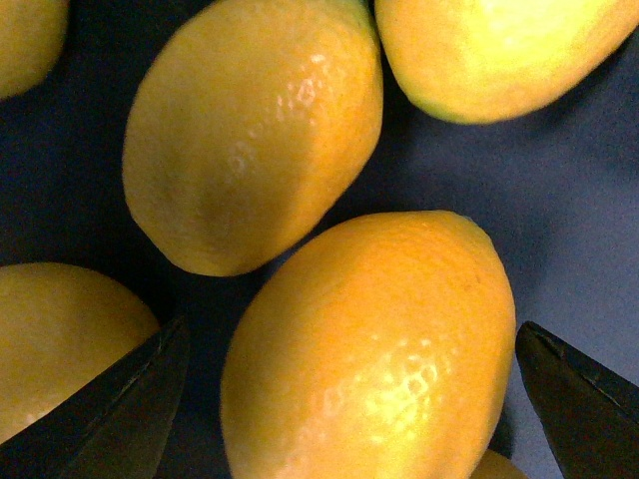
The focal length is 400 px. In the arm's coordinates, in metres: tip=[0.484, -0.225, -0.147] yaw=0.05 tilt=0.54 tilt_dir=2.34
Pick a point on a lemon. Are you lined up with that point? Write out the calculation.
Lemon: pixel (369, 349)
Going straight down, the gripper lands at: (351, 333)
Offset right in the picture ~ 0.011 m
Offset up in the picture ~ 0.006 m, ignoring height (the point only appears below the landing spot because of the viewpoint)
Picture right, in the arm's axes = (cos(yaw), sin(yaw)) = (cos(0.05), sin(0.05)) = (0.999, 0.050)
Picture up, in the arm's axes = (-sin(yaw), cos(yaw)) = (-0.050, 0.999)
Move = offset right * picture right + offset up * picture up = 0.011 * (0.999, 0.050) + 0.006 * (-0.050, 0.999) = (0.011, 0.007) m
New position = tip + move = (0.484, -0.225) + (0.011, 0.007) = (0.495, -0.218) m
Length of the move = sqrt(0.011**2 + 0.007**2) = 0.013 m
Lined up (within 0.02 m)? 0.013 < 0.02, so yes
